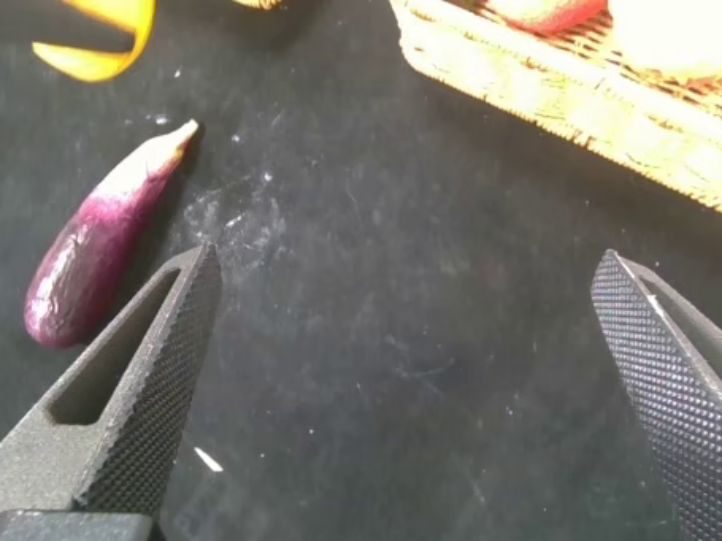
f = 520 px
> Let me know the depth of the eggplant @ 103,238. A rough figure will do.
I'd say 33 cm.
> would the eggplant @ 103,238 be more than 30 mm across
yes
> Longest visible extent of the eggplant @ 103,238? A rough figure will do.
Looks like 15 cm.
